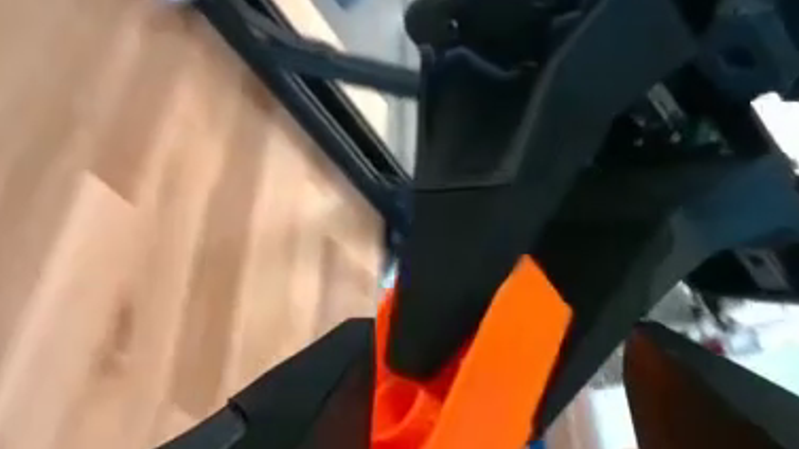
1. What distance is the orange block at (452,420) from the robot's fingertips?
about 0.014 m
